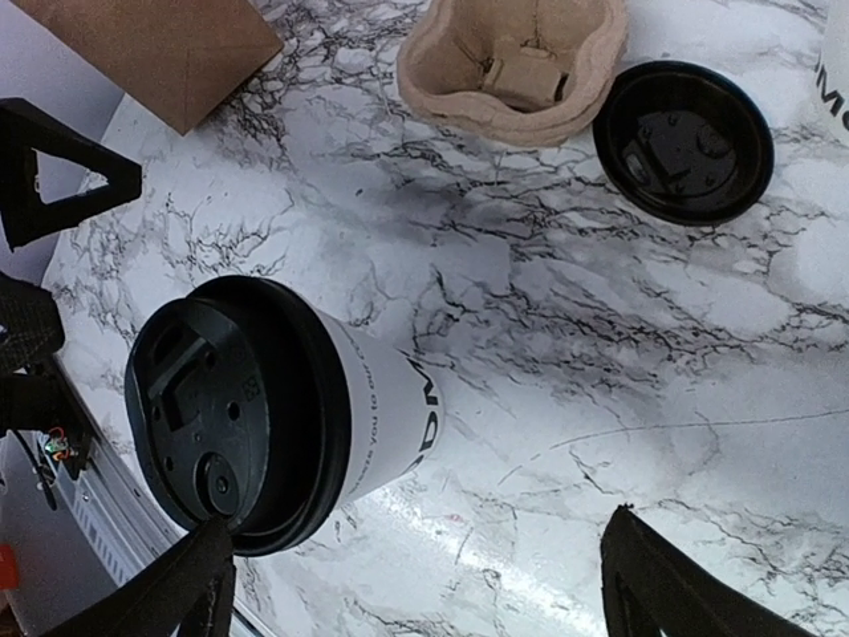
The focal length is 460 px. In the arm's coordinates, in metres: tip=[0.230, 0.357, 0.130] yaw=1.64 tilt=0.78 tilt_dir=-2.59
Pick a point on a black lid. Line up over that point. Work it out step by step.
Black lid: at (685, 149)
Going straight down, the gripper lands at: (523, 475)
Error right in the picture ≈ 0.096 m
Error up in the picture ≈ 0.149 m
Picture right, in the arm's axes = (cos(yaw), sin(yaw)) = (cos(1.64), sin(1.64)) = (-0.069, 0.998)
Picture up, in the arm's axes = (-sin(yaw), cos(yaw)) = (-0.998, -0.069)
Move = error right × picture right + error up × picture up = 0.096 × (-0.069, 0.998) + 0.149 × (-0.998, -0.069) = (-0.155, 0.086) m
New position = tip + move = (0.230, 0.357) + (-0.155, 0.086) = (0.075, 0.443) m
Distance to move = √((-0.155)² + 0.086²) = 0.177 m
Lined up before moving (within 0.02 m)? 0.177 ≥ 0.02, so no
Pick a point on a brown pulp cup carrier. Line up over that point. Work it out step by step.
Brown pulp cup carrier: at (514, 72)
Going straight down, the gripper lands at: (523, 475)
Error right in the picture ≈ 0.015 m
Error up in the picture ≈ 0.208 m
Picture right, in the arm's axes = (cos(yaw), sin(yaw)) = (cos(1.64), sin(1.64)) = (-0.069, 0.998)
Picture up, in the arm's axes = (-sin(yaw), cos(yaw)) = (-0.998, -0.069)
Move = error right × picture right + error up × picture up = 0.015 × (-0.069, 0.998) + 0.208 × (-0.998, -0.069) = (-0.209, 0.001) m
New position = tip + move = (0.230, 0.357) + (-0.209, 0.001) = (0.021, 0.358) m
Distance to move = √((-0.209)² + 0.001²) = 0.209 m
Lined up before moving (within 0.02 m)? 0.209 ≥ 0.02, so no
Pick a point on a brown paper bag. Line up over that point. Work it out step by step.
Brown paper bag: at (178, 53)
Going straight down, the gripper lands at: (523, 475)
Error right in the picture ≈ -0.217 m
Error up in the picture ≈ 0.292 m
Picture right, in the arm's axes = (cos(yaw), sin(yaw)) = (cos(1.64), sin(1.64)) = (-0.069, 0.998)
Picture up, in the arm's axes = (-sin(yaw), cos(yaw)) = (-0.998, -0.069)
Move = error right × picture right + error up × picture up = -0.217 × (-0.069, 0.998) + 0.292 × (-0.998, -0.069) = (-0.276, -0.237) m
New position = tip + move = (0.230, 0.357) + (-0.276, -0.237) = (-0.046, 0.120) m
Distance to move = √((-0.276)² + (-0.237)²) = 0.364 m
Lined up before moving (within 0.02 m)? 0.364 ≥ 0.02, so no
